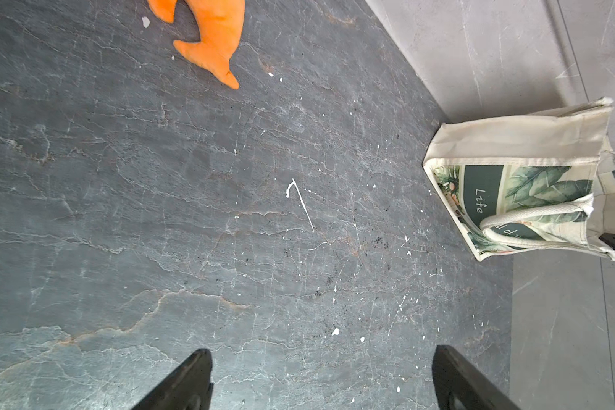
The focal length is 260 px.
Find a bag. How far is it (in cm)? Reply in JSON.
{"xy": [525, 177], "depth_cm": 42.2}
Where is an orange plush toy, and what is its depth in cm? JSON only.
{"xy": [207, 51], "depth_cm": 25.6}
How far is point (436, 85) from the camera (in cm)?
58.5
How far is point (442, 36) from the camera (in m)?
0.504
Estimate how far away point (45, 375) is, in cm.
18.1
